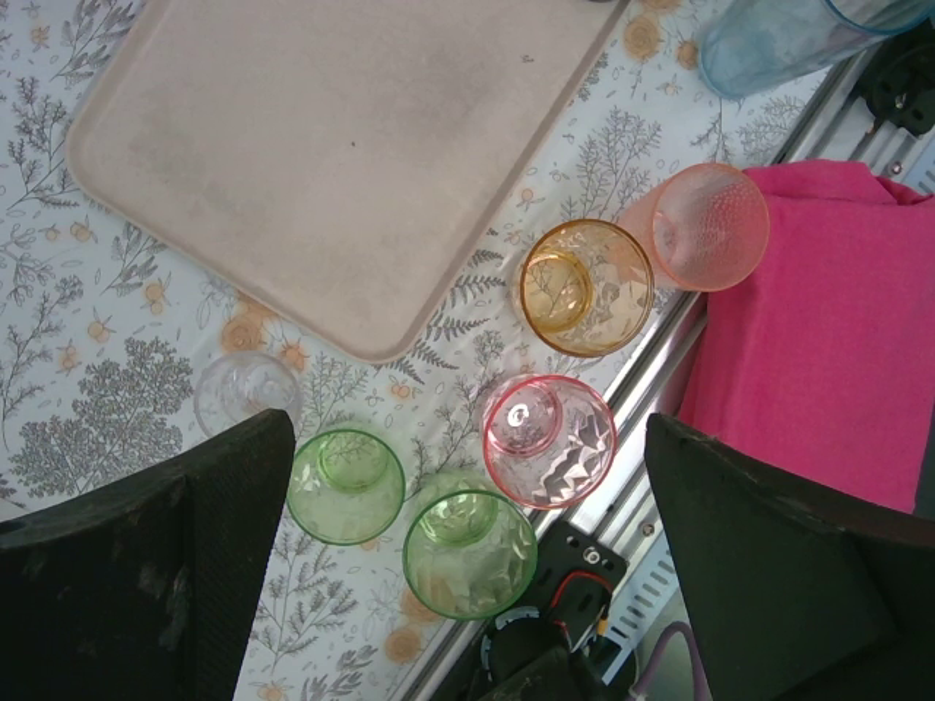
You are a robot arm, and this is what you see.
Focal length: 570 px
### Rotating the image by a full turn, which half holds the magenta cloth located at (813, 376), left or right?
Right.

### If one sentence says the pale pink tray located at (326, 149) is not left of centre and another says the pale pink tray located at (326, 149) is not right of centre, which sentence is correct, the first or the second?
The second.

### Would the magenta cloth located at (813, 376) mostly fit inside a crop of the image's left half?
No.

